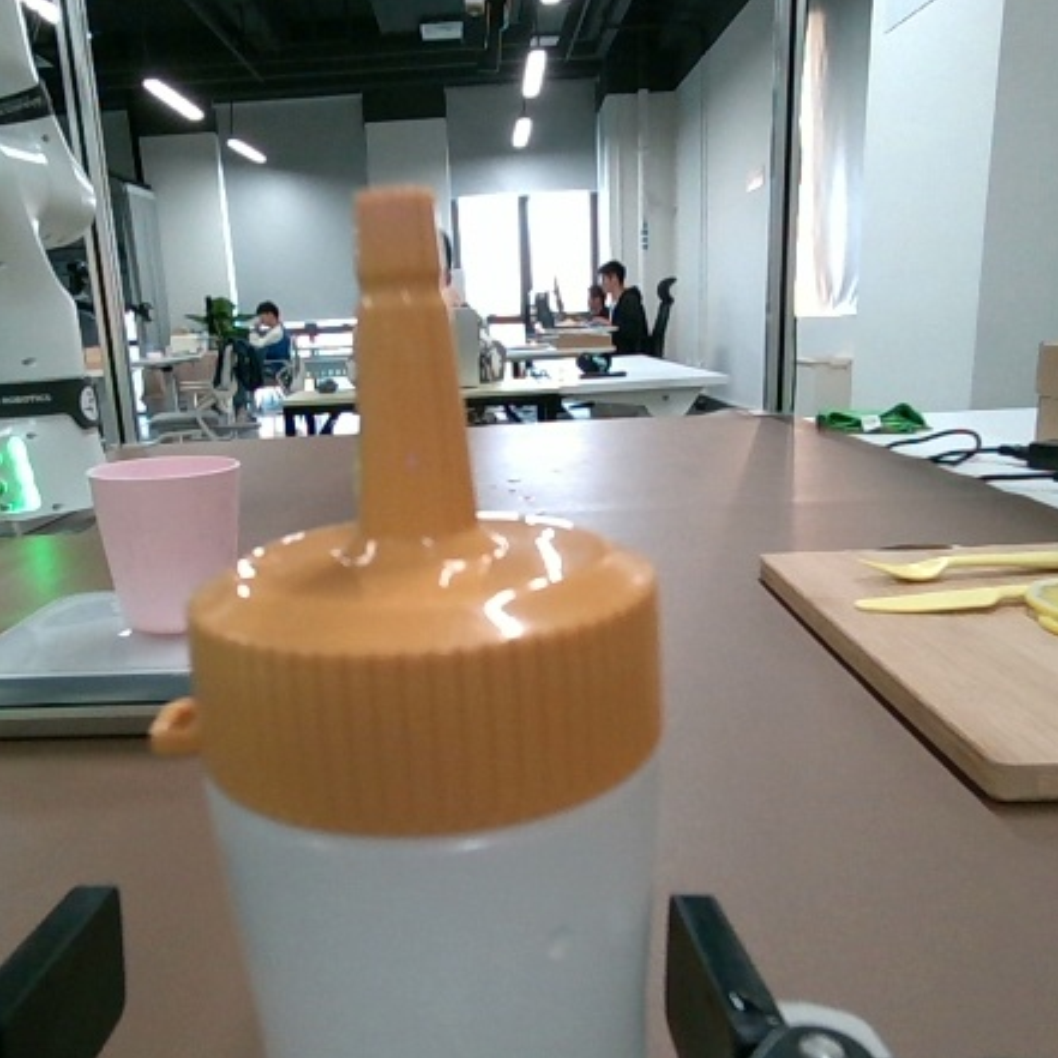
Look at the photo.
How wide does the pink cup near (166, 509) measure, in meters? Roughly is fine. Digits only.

0.06

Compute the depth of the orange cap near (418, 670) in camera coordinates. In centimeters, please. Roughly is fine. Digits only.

8

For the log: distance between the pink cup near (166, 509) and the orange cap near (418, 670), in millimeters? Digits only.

396

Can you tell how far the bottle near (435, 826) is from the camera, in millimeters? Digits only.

85

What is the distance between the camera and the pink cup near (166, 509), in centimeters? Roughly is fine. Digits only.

45

